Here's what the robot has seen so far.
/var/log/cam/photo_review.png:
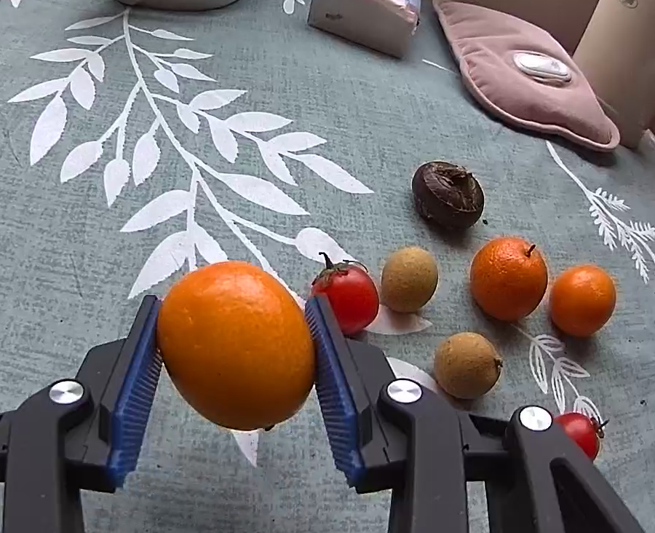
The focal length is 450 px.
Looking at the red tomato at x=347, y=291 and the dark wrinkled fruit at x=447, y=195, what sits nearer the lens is the red tomato.
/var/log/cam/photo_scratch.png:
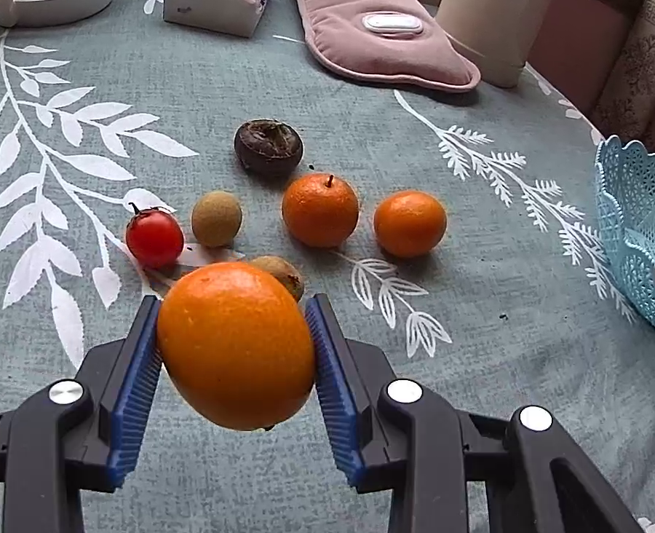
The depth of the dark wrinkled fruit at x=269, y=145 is 252 millimetres.
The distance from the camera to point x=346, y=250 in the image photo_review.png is 210 millimetres.
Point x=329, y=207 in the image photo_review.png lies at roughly 222 millimetres from the camera.
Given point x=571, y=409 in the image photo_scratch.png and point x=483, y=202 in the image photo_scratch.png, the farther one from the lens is point x=483, y=202 in the image photo_scratch.png.
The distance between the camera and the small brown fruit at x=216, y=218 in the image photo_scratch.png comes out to 211 millimetres.
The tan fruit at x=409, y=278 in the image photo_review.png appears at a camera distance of 186 millimetres.
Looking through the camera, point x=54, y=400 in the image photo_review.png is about 68 millimetres away.
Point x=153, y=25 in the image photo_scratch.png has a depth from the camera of 348 millimetres.
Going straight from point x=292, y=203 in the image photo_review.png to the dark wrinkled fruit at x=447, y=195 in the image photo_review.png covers 81 millimetres.
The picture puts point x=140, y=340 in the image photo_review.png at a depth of 94 millimetres.
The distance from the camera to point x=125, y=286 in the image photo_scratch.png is 192 millimetres.
